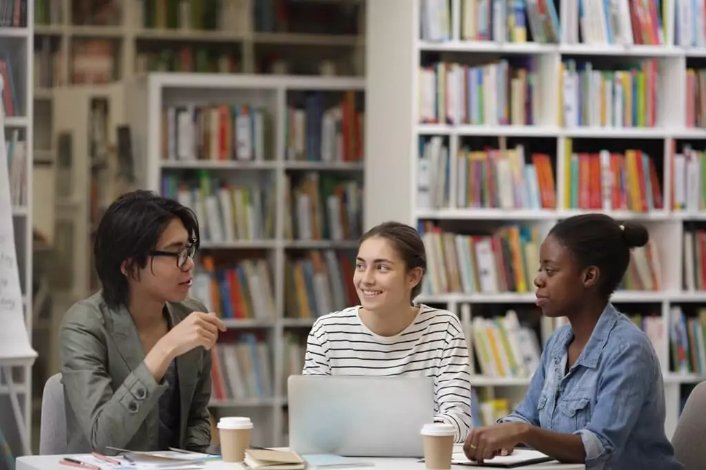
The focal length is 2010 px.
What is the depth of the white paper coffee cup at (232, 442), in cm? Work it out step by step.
Opposite edges: (234, 416), (234, 462)
Actual size ≈ 10.1 cm
Size in pixels = 462 - 416 = 46 px
Depth = focal length * actual size / size in pixels = 2010 * 10.1 / 46 = 441.3 cm
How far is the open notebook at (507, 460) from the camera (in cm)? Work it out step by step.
Opposite edges: (451, 461), (550, 457)
Actual size ≈ 22.5 cm
Size in pixels = sqrt((550 - 451)^2 + (461 - 457)^2) = 99 px
Depth = focal length * actual size / size in pixels = 2010 * 22.5 / 99 = 456.8 cm
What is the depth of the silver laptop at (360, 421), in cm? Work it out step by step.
Opposite edges: (287, 412), (434, 415)
Actual size ≈ 32.6 cm
Size in pixels = sqrt((434 - 287)^2 + (415 - 412)^2) = 147 px
Depth = focal length * actual size / size in pixels = 2010 * 32.6 / 147 = 445.8 cm
